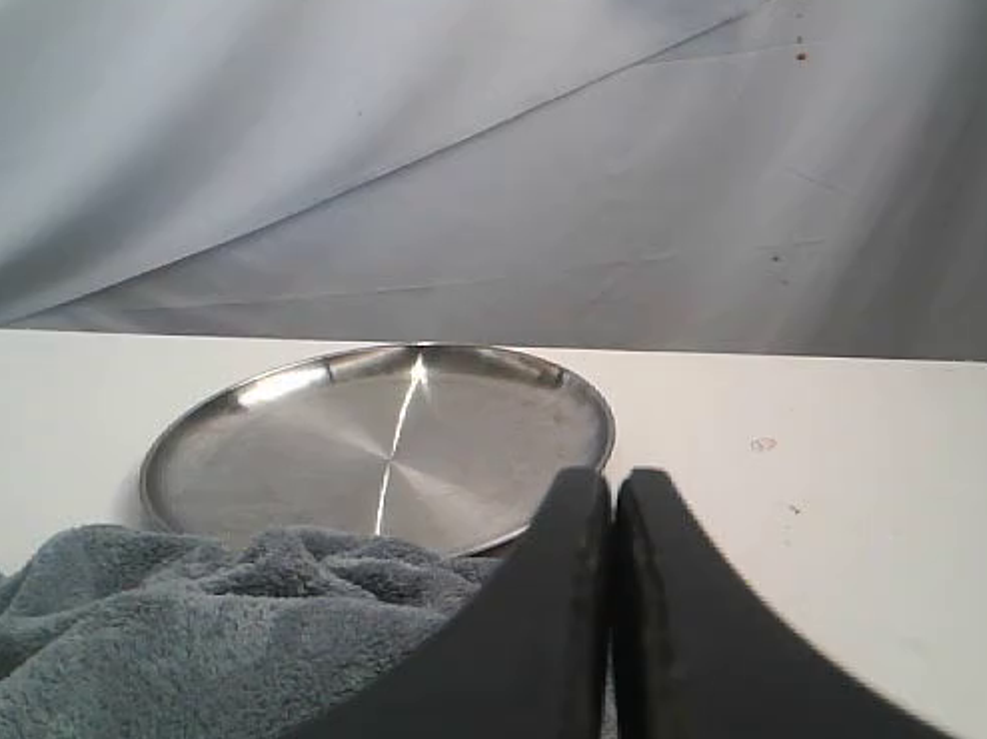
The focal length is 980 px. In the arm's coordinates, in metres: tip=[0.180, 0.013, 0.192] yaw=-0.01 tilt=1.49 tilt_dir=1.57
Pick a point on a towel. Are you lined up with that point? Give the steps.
Towel: pixel (144, 666)
Where the gripper would land if it went straight down: below the image
Gap right in the image ~ -0.137 m
Gap up in the image ~ 0.129 m
Image right, in the arm's axes = (cos(yaw), sin(yaw)) = (cos(-0.01), sin(-0.01)) = (1.000, -0.010)
Image up, in the arm's axes = (-sin(yaw), cos(yaw)) = (0.010, 1.000)
Move = gap right * image right + gap up * image up = -0.137 * (1.000, -0.010) + 0.129 * (0.010, 1.000) = (-0.136, 0.130) m
Target = tip + move = (0.180, 0.013) + (-0.136, 0.130) = (0.044, 0.143) m
Distance to move = sqrt((-0.136)**2 + 0.130**2) = 0.188 m
Lined up (within 0.02 m)? 0.188 >= 0.02, so no
